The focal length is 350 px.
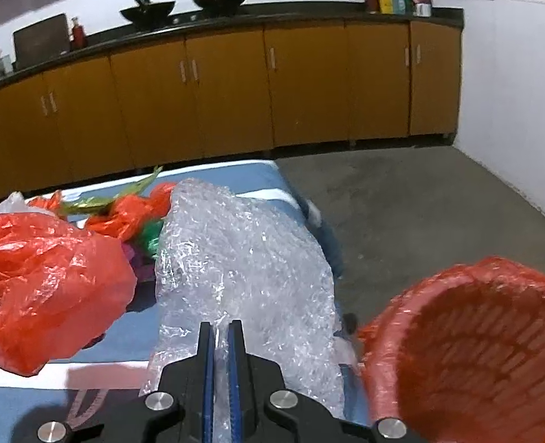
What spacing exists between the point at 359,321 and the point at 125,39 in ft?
5.121

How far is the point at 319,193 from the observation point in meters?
1.535

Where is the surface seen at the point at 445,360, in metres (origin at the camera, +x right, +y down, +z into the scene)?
(0.204, 0.151, 0.339)

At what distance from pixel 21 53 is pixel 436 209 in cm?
255.9

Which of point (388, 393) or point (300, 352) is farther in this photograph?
point (388, 393)

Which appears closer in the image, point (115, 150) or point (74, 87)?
point (74, 87)

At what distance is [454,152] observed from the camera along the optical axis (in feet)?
6.254

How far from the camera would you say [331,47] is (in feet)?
5.189

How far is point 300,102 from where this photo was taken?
5.626 ft

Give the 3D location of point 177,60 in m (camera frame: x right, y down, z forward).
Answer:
(-0.432, -0.785, 1.509)

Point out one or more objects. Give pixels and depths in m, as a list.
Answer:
- red lined trash basket (499, 386): 0.327 m

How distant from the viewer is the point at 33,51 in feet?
5.490

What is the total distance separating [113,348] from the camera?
25.8cm

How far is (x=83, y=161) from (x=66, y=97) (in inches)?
14.79

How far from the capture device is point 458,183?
1560mm

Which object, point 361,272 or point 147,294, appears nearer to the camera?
point 147,294

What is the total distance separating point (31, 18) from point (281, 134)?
184.2 centimetres

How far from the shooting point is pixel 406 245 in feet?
3.881
